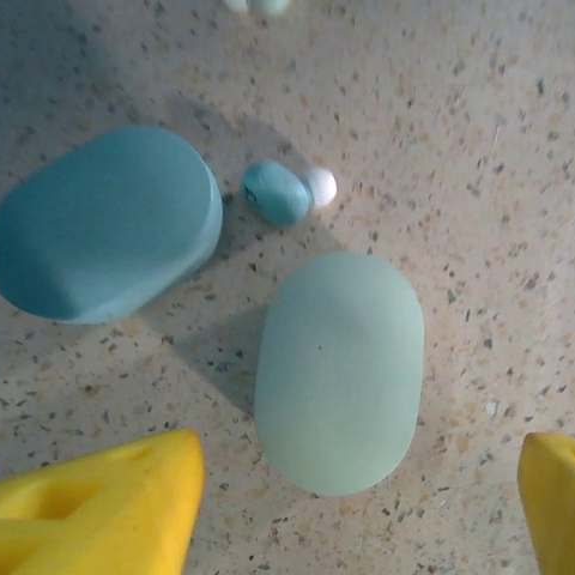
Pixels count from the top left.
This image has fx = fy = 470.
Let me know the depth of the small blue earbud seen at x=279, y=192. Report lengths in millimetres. approx. 130 millimetres
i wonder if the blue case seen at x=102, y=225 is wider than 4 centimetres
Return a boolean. true
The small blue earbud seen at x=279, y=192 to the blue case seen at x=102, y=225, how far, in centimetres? approx. 4.6 centimetres
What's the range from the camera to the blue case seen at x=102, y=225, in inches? approx. 4.5 inches
